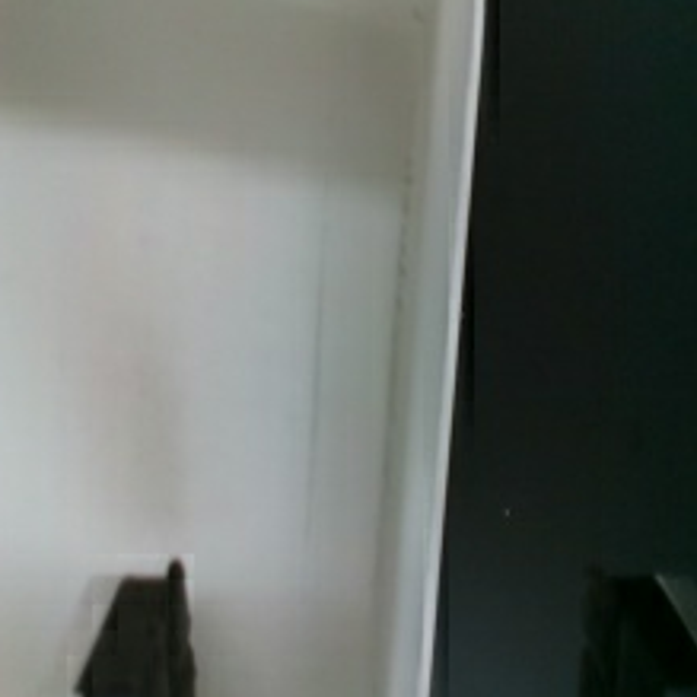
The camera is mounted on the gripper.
1. Is the point at [580, 342] less than 40cm from the camera?
Yes.
2. Is the point at [539, 673] less than 15cm from the camera?
No.
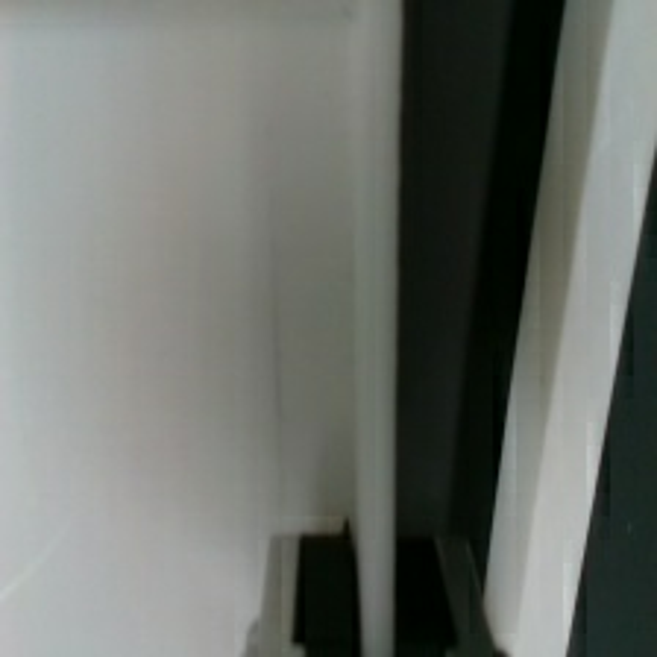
3. Is the point at [420, 101] less than 8cm from the camera?
No.
4. Is the point at [623, 544] less than 31cm from the camera?
Yes.
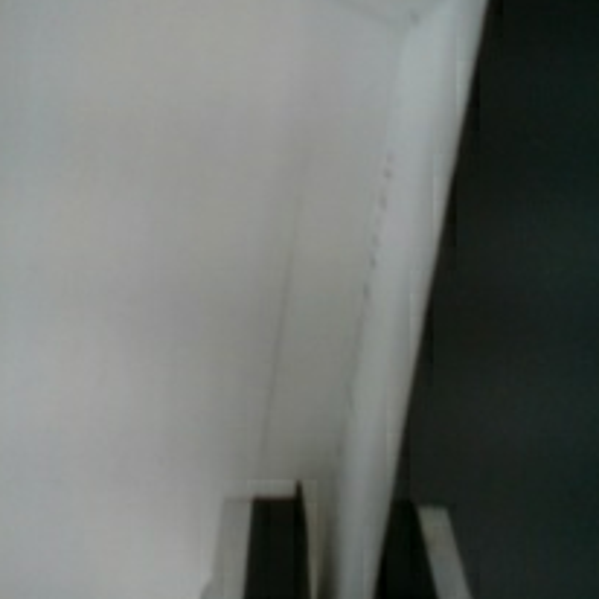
5. Is the point at [88, 417] less than 27cm from the camera?
Yes.
6. Is the point at [527, 341] less than 9cm from the camera?
No.
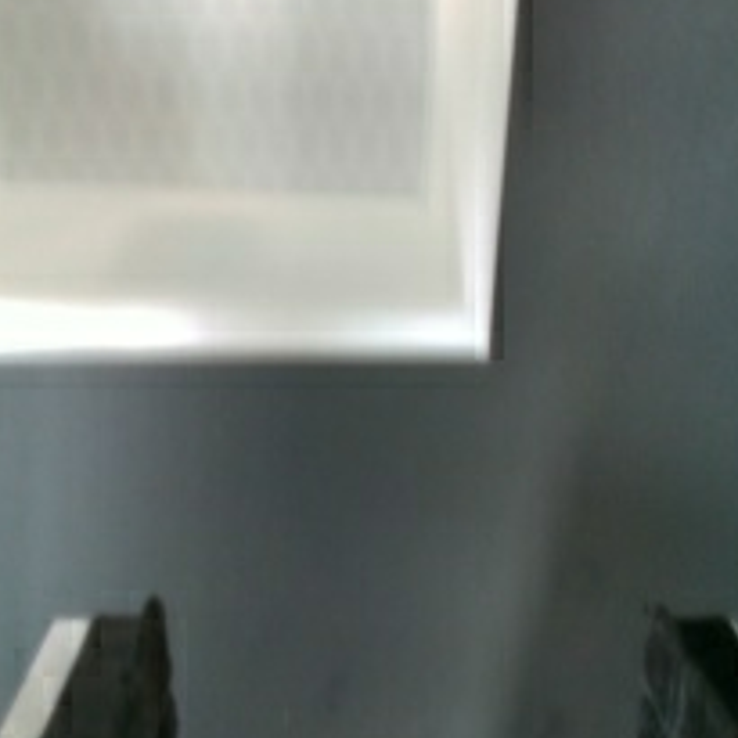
7. Is the point at [185, 581] less than 8cm from the camera?
No.
8. Is the tray located at [210, 138] less than 6.4cm from the camera?
No.
